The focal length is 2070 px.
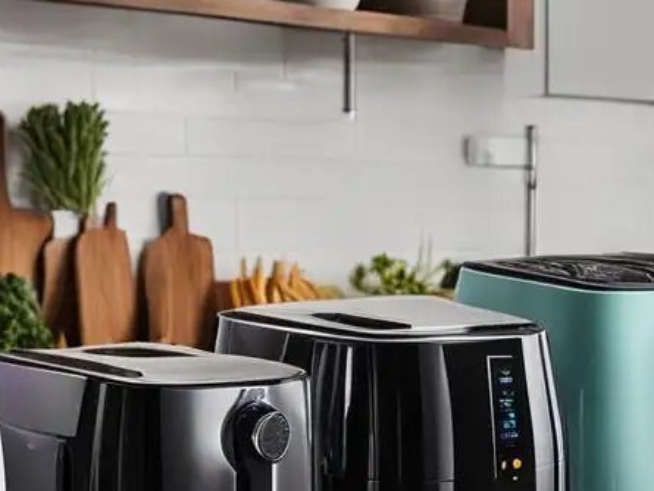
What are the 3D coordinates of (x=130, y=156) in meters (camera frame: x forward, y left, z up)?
(3.39, 0.32, 0.15)

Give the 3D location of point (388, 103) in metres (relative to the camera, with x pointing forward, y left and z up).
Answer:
(3.77, -0.11, 0.26)

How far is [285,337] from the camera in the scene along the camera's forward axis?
2175mm

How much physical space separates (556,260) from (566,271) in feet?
0.26

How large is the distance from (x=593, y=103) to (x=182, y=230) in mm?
1069

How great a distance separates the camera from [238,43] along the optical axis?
3.55m

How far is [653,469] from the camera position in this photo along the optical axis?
7.40ft

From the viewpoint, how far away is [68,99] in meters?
3.32

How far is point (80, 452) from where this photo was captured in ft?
6.31

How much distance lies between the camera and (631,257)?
2.51 meters

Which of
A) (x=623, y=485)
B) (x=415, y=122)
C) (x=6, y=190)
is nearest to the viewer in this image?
(x=623, y=485)

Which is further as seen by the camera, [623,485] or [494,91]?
[494,91]

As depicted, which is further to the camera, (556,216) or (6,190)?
(556,216)

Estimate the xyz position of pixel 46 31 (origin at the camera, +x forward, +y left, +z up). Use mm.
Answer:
(3292, 448, 341)

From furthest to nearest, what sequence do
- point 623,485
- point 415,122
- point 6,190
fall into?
1. point 415,122
2. point 6,190
3. point 623,485

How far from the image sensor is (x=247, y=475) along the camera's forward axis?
1.93 m

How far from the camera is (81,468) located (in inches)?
75.6

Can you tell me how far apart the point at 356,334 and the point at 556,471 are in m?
0.26

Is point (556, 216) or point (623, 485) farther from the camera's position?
point (556, 216)

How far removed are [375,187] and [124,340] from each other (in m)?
0.63

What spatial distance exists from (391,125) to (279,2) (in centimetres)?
55

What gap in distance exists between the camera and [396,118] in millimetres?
3777

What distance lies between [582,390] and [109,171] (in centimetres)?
130
